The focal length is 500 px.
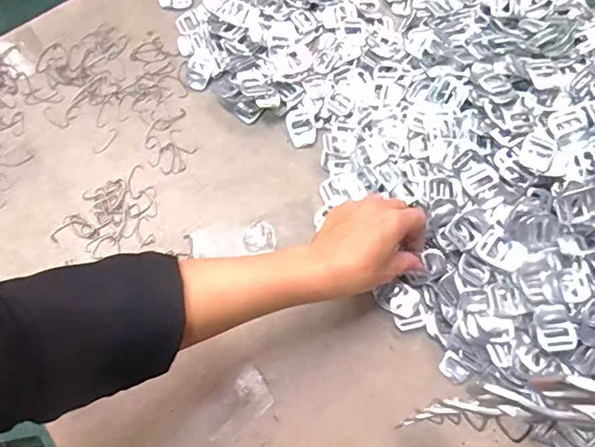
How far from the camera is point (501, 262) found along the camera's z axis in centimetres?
44.7

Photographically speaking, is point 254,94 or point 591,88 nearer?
point 591,88

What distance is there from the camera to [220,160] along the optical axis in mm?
538

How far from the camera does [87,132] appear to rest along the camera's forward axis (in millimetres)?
550

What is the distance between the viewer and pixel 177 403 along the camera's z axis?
450mm

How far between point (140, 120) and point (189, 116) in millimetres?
54

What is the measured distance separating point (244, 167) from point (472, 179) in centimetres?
23.0

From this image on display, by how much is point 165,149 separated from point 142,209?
0.07 metres

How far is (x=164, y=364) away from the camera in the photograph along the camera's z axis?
1.098 feet

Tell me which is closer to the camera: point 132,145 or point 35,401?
point 35,401

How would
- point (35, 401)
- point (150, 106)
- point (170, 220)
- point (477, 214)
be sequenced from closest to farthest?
point (35, 401) < point (477, 214) < point (170, 220) < point (150, 106)

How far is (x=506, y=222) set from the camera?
447 millimetres

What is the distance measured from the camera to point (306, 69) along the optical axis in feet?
1.83

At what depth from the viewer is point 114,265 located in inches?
12.71

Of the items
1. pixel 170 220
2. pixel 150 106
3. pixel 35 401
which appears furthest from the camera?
pixel 150 106

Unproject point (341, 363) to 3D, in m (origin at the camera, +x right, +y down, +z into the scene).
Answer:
(0.040, 0.127, 0.458)

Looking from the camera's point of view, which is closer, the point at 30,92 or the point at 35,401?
the point at 35,401

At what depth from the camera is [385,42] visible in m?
0.57

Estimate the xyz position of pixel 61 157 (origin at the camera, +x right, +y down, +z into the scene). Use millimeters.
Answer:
(-254, -71, 541)

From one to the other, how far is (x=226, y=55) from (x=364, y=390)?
15.17 inches

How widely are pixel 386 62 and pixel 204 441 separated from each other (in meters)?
0.43

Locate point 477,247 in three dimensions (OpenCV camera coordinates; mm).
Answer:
(161, 21, 451)

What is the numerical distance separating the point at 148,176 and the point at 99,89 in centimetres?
13.1
